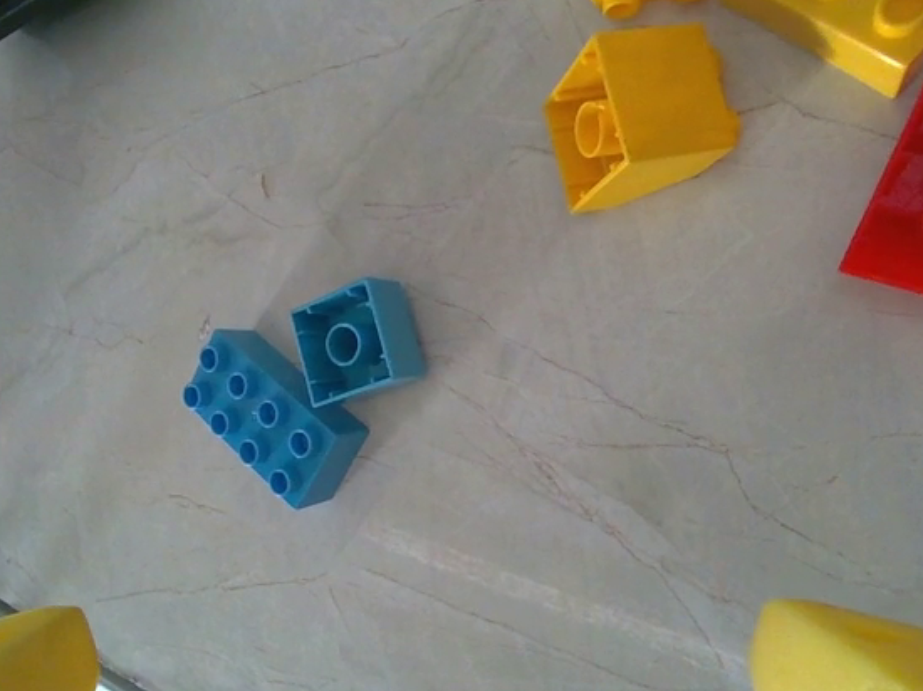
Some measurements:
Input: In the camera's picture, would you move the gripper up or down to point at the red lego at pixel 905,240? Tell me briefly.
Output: Looks like up.
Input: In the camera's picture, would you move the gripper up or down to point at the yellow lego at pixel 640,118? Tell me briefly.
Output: Looks like up.
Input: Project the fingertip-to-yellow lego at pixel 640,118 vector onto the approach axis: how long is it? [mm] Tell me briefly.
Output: The yellow lego at pixel 640,118 is 92 mm ahead.
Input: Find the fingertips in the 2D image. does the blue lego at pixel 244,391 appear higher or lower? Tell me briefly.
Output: In the 2D image, the blue lego at pixel 244,391 appears higher than the fingertips.
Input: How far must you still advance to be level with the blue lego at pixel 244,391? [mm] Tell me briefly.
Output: About 131 mm along the axis.
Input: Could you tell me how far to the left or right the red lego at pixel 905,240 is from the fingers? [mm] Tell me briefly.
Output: Best guess: 96 mm to the right.
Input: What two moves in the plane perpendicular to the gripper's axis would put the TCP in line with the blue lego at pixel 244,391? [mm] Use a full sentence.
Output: The gripper should go 58 mm to the left and 26 mm down.
